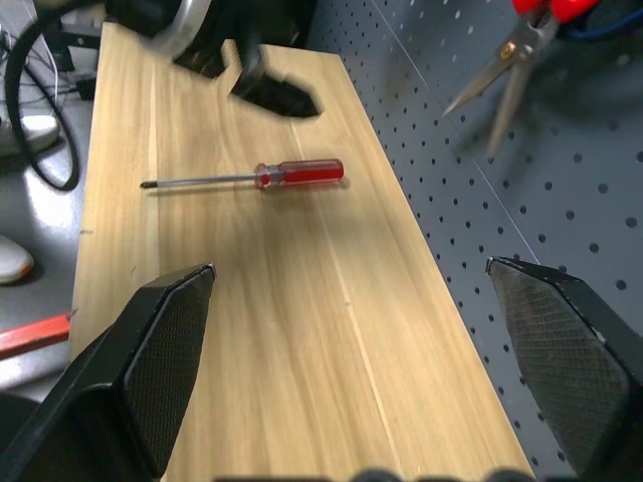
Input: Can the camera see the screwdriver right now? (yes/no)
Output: Yes
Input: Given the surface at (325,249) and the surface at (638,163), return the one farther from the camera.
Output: The surface at (325,249)
